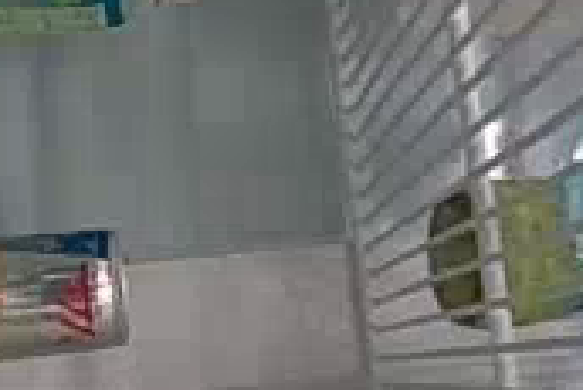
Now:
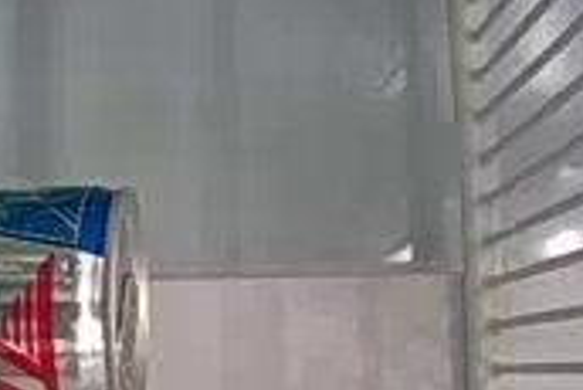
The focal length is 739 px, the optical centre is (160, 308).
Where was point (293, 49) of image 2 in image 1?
[231, 99]
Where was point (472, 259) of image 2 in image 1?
[358, 232]
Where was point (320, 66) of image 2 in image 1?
[250, 110]
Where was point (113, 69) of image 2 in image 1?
[109, 119]
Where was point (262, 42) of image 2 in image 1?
[210, 96]
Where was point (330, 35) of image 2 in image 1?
[255, 89]
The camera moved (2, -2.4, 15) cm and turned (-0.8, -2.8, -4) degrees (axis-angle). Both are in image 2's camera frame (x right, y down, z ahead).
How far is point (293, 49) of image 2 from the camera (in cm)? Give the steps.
Same point in image 1: (231, 99)
Lens distortion: small
Corrected for the turn = (231, 99) rotated by (0.8, 2.8, 4) degrees = (283, 93)
Parallax in y = 93 - 49 = 44 px
Pixels from centre = 93 - 308 = -215 px
Depth = (focal length * move down - pixels from centre * move ahead) / parallax = (739 * (-2.4) - (-215) * 15) / 44 = (-1773.6 - (-3225)) / 44 = 1451.4 / 44 = 33.0 cm
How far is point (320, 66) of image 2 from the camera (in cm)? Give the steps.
Same point in image 1: (250, 110)
Lens distortion: small
Corrected for the turn = (250, 110) rotated by (0.8, 2.8, 4) degrees = (301, 105)
Parallax in y = 105 - 66 = 39 px
Pixels from centre = 105 - 308 = -203 px
Depth = (focal length * move down - pixels from centre * move ahead) / parallax = (739 * (-2.4) - (-203) * 15) / 39 = (-1773.6 - (-3045)) / 39 = 1271.4 / 39 = 32.6 cm
